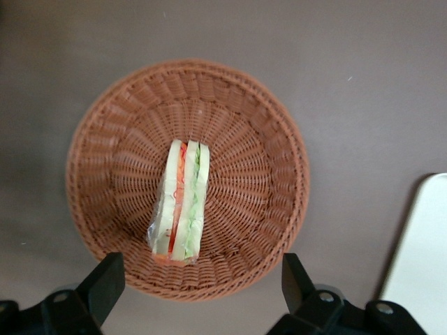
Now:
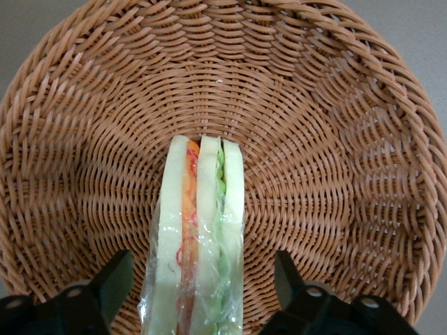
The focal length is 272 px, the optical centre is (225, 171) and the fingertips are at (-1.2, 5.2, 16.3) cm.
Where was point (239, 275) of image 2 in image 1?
[202, 206]
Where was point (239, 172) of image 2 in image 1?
[207, 161]
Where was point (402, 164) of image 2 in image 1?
[289, 162]
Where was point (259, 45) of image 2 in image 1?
[222, 96]
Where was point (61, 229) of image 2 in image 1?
[102, 190]
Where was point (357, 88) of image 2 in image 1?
[268, 122]
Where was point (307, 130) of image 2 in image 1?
[246, 141]
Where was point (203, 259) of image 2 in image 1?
[185, 197]
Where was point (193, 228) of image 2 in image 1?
[182, 184]
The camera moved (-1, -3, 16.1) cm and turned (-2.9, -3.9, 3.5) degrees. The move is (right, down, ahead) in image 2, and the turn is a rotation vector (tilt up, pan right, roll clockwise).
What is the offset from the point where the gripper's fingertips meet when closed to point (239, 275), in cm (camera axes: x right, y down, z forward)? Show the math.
Match in image 1: (202, 206)
Lens distortion: small
Corrected for the turn = (202, 206) rotated by (2.9, 3.9, -3.5) degrees = (222, 193)
Parallax in y = 193 - 275 = -82 px
Pixels from centre = 193 - 171 = 22 px
Depth = (focal length * move down - pixels from centre * move ahead) / parallax = (272 * (-3) - 22 * 16.1) / (-82) = (-816 - 354.2) / (-82) = -1170.2 / (-82) = 14.3 cm
Right of the camera = (x - centre x) * depth / focal length = (239 - 225) * 14.3 / 272 = 0.7 cm
Down from the camera = (y - centre y) * depth / focal length = (275 - 171) * 14.3 / 272 = 5.5 cm
Offset = (right, down, depth) - fingertips = (0.7, 5.5, 14.3) - (-1.2, 5.2, 16.3) = (1.9, 0.3, -2.0) cm
Would closing now pinch that exact spot? yes
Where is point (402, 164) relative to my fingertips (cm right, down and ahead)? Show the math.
Match in image 1: (289, 162)
Lens distortion: small
Corrected for the turn = (289, 162) rotated by (2.9, 3.9, -3.5) degrees = (308, 143)
Parallax in x = 308 - 402 = -94 px
Pixels from centre = 308 - 225 = 83 px
Depth = (focal length * move right - pixels from centre * move ahead) / parallax = (272 * (-1) - 83 * 16.1) / (-94) = (-272 - 1336.3) / (-94) = -1608.3 / (-94) = 17.1 cm
Right of the camera: about 11.3 cm
Down from the camera: about -0.4 cm
Offset = (right, down, depth) - fingertips = (11.3, -0.4, 17.1) - (-1.2, 5.2, 16.3) = (12.5, -5.6, 0.8) cm
Would closing now pinch that exact spot? no
